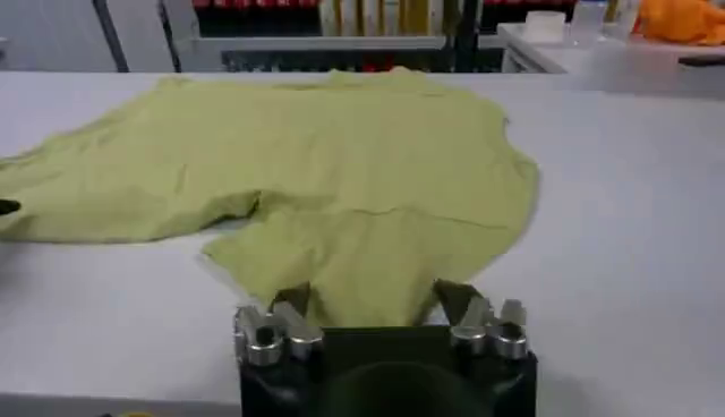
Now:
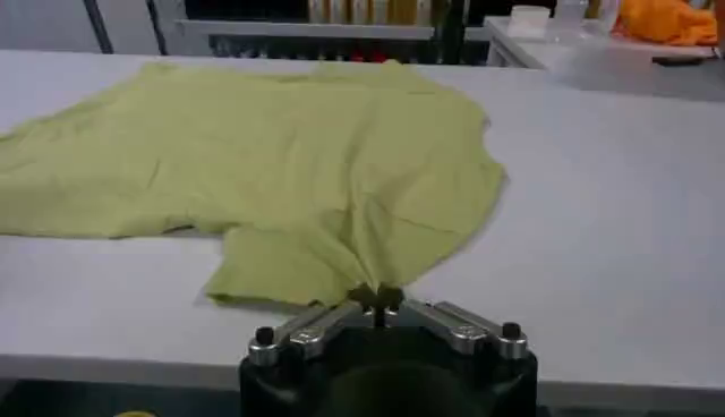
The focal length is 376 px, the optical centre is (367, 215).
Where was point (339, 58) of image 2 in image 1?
[351, 69]
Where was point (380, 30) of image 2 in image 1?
[391, 41]
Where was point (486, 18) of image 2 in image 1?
[499, 25]
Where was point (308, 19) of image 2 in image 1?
[320, 33]
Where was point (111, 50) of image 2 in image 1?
[127, 69]
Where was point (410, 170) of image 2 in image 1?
[439, 171]
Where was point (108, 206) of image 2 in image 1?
[136, 213]
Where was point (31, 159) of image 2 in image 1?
[59, 169]
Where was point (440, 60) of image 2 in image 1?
[452, 69]
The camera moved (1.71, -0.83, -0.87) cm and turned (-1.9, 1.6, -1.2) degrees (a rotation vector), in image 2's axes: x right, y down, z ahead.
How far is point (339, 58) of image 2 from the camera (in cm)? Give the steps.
In image 1: (351, 69)
Lens distortion: small
With the camera's turn undone = (351, 69) rotated by (1.9, -1.6, 1.2) degrees = (343, 54)
Parallax in x = 343 - 339 = 4 px, too small to triangulate
Depth: about 146.2 cm
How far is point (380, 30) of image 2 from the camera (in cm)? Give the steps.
In image 1: (391, 41)
Lens distortion: small
With the camera's turn undone = (391, 41) rotated by (1.9, -1.6, 1.2) degrees = (385, 26)
Parallax in x = 385 - 380 = 5 px, too small to triangulate
Depth: about 126.0 cm
